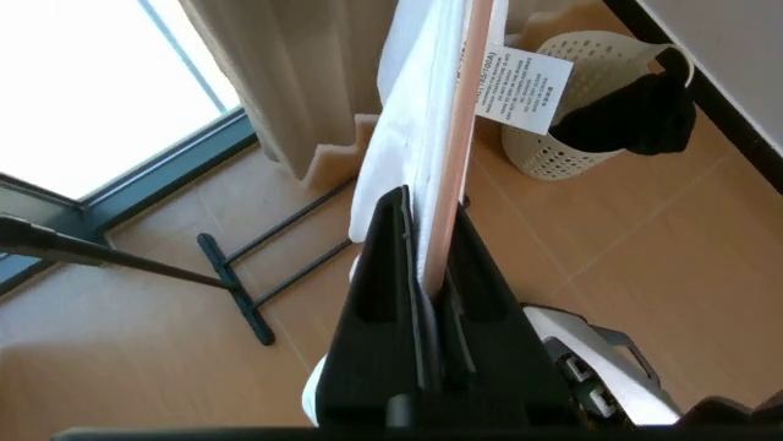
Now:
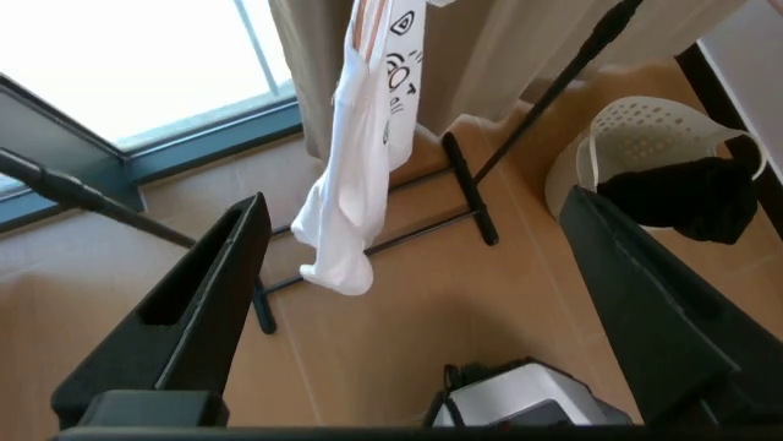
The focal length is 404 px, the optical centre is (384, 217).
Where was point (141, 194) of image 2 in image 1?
[108, 240]
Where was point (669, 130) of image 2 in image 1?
[603, 59]
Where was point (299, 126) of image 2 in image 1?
[252, 136]
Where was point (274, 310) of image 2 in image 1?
[268, 321]
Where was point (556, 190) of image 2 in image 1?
[513, 146]
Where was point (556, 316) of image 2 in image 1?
[540, 260]
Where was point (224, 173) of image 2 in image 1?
[188, 200]
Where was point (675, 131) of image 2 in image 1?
[609, 59]
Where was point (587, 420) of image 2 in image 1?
[589, 348]
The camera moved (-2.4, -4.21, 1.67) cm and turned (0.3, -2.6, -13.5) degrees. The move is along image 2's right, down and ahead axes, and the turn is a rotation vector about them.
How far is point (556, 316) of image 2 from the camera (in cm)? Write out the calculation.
Match in image 1: (540, 260)
Lens distortion: small
With the camera's turn undone = (540, 260) rotated by (-0.3, 2.6, 13.5) degrees = (546, 301)
Disparity in y = 301 − 316 = -15 px
Pixels from centre = 301 − 217 = 84 px
Depth = (focal length × move down − pixels from centre × move ahead) / disparity = (404 × (-4.21) − 84 × 1.67) / (-15) = (-1700.84 − 140.28) / (-15) = -1841.12 / (-15) = 122.7 cm
